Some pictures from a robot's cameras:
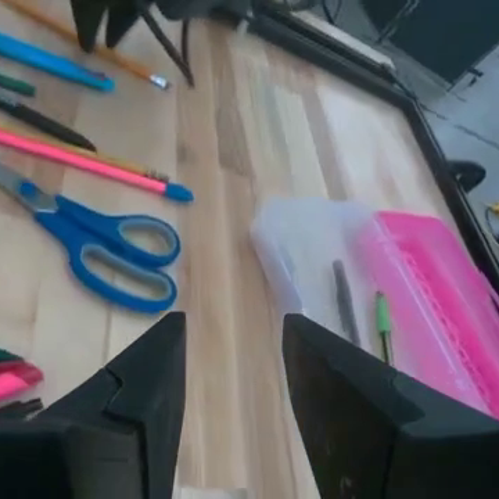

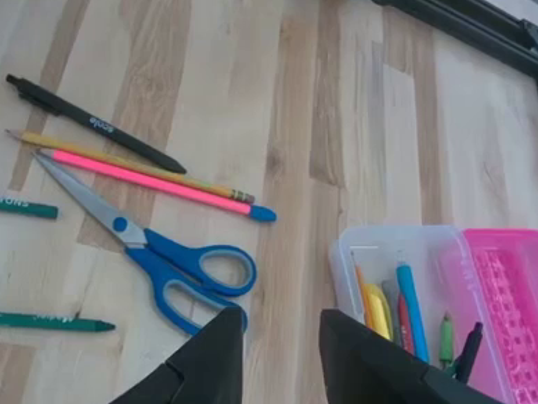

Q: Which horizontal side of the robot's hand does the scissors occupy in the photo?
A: Left.
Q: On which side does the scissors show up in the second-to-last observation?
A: Left.
